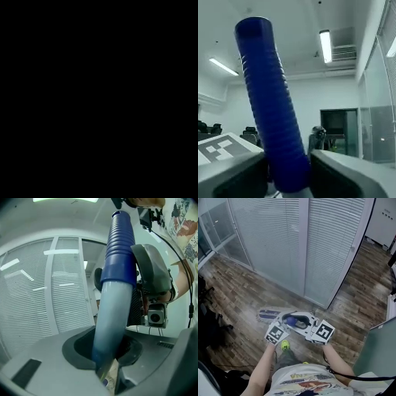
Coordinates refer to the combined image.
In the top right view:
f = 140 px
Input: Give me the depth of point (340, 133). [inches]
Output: I'd estimate 170.5 inches.
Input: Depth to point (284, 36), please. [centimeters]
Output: Estimated at 347.9 centimeters.
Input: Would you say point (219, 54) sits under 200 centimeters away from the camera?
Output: No
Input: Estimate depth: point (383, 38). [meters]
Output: I'd say 1.482 meters.
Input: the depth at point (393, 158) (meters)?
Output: Around 1.396 meters.
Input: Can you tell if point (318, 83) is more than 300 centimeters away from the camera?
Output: Yes
